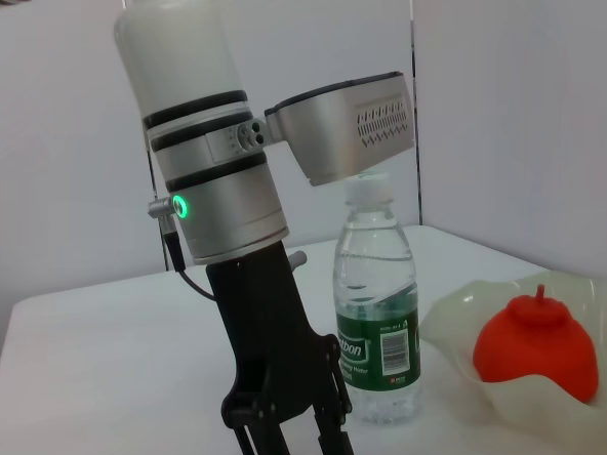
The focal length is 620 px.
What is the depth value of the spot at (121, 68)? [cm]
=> Approx. 79.1 cm
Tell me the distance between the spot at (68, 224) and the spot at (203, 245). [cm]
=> Approx. 55.2 cm
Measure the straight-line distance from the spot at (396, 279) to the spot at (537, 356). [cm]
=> Approx. 11.5 cm
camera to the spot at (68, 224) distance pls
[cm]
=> Approx. 81.0 cm
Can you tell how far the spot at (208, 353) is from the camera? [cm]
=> Approx. 58.8 cm
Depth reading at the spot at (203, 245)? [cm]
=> Approx. 31.9 cm
